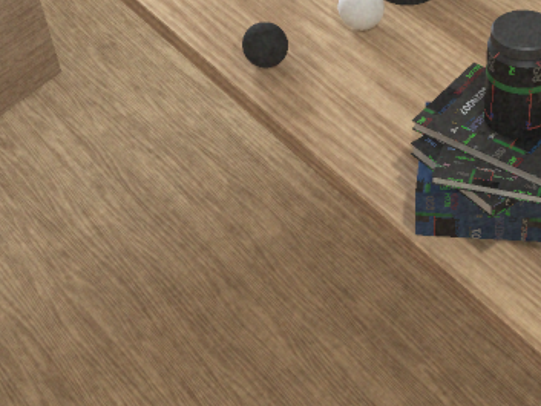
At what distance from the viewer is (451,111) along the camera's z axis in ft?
3.565

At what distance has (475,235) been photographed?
1.093 m

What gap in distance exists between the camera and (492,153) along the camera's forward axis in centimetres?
103.5

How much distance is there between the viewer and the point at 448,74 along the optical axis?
4.254ft

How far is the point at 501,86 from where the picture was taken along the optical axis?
1003mm

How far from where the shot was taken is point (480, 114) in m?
1.079
